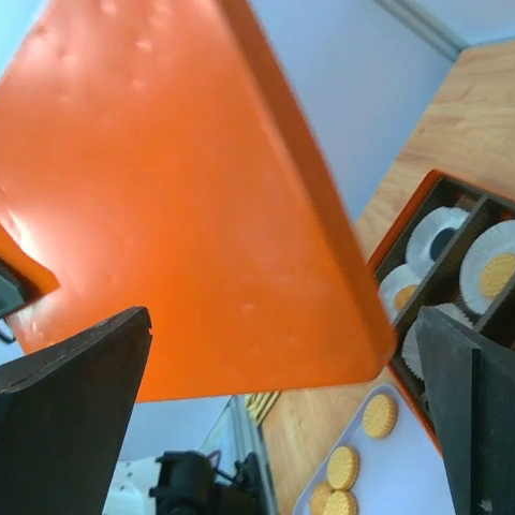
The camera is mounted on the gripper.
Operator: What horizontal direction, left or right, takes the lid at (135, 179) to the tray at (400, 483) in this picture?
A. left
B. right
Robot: B
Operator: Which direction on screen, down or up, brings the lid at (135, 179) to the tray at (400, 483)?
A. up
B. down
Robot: B
